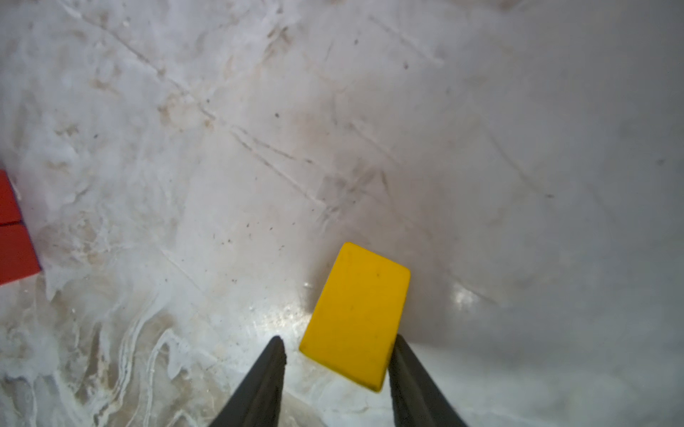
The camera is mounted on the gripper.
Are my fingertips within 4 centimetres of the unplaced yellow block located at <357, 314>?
yes
